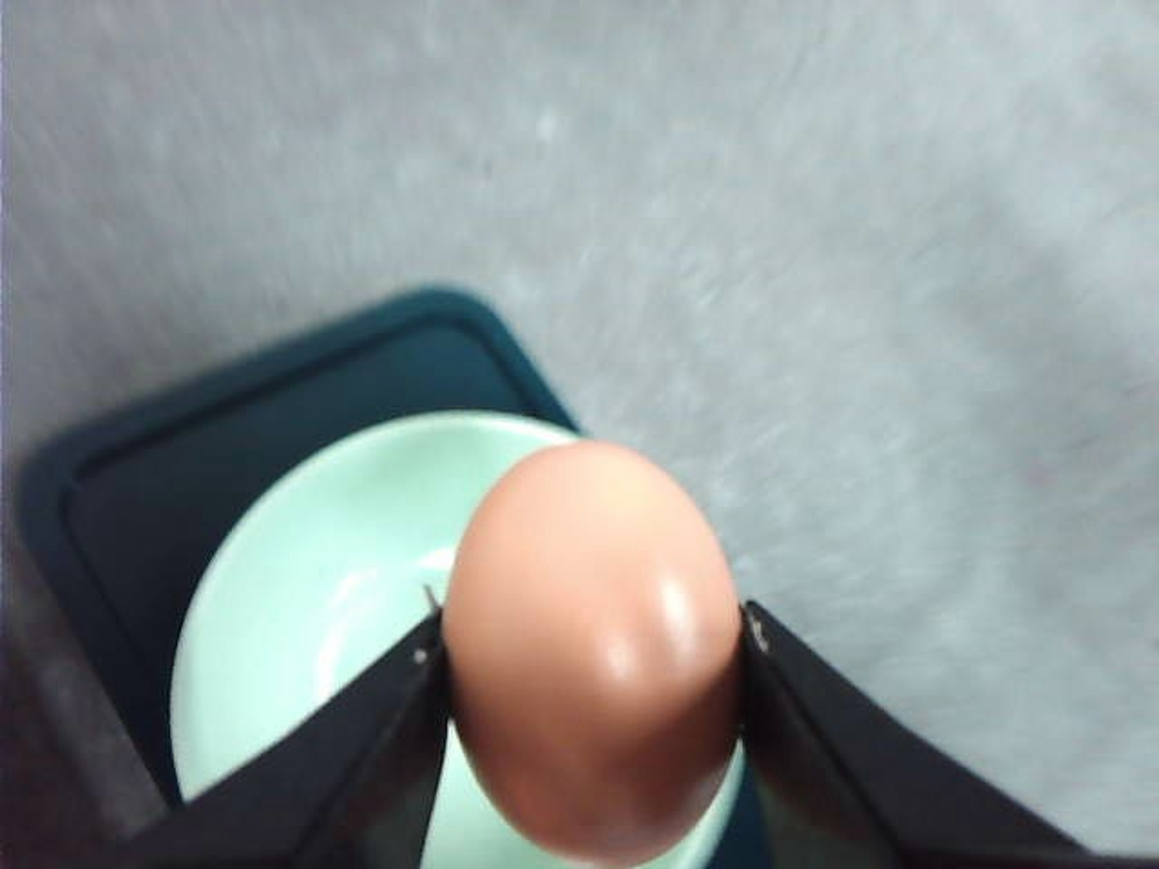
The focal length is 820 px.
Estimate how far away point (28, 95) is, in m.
0.300
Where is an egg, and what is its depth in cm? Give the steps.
Position in the image: (593, 614)
Edges: (448, 652), (737, 652)
Apparent size = 737 - 448 = 289 px
Physical size ~ 3.9 cm
Depth = focal length * physical size / apparent size = 820 * 3.9 / 289 = 11.1 cm
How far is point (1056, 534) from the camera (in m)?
0.362
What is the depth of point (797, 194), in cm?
40.0
